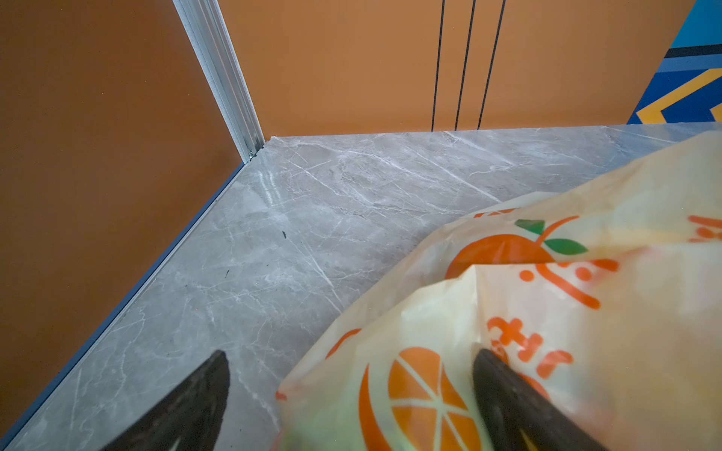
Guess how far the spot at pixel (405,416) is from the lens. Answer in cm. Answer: The spot at pixel (405,416) sits about 7.6 centimeters away.
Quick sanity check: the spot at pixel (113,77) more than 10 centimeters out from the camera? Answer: yes
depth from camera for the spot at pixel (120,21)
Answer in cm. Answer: I'd say 28.3 centimeters.
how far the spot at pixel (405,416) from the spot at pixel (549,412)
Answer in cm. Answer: Somewhere around 3.7 centimeters.
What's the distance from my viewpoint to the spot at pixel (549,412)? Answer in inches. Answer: Depth: 2.5 inches.
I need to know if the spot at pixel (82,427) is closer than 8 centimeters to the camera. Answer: no
